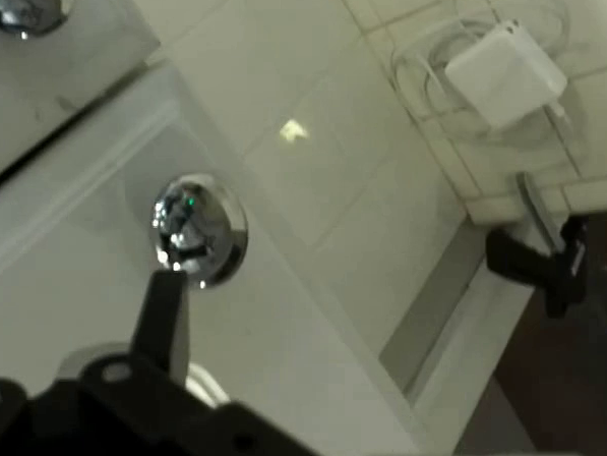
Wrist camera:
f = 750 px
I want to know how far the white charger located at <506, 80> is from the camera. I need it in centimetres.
66.2 cm.
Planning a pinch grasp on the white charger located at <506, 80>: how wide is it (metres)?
I'd estimate 0.083 m.
